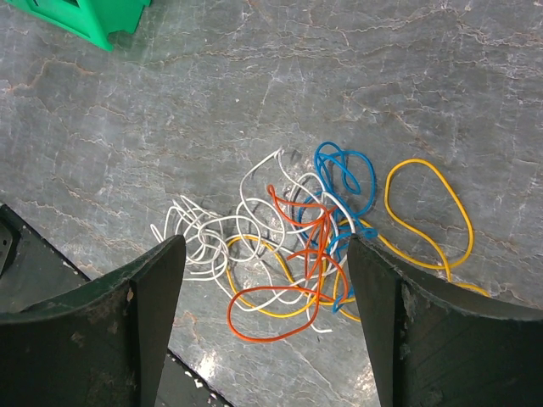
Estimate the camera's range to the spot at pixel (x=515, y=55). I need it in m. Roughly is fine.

About 0.19 metres.

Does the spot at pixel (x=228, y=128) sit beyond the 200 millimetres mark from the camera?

Yep.

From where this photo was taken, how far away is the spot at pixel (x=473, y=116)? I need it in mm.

About 202 millimetres.

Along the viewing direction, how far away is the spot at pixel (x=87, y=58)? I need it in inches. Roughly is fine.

About 13 inches.

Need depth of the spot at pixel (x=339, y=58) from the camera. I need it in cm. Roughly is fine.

About 23 centimetres.

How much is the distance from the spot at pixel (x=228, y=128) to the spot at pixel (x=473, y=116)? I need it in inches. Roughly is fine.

About 7 inches.

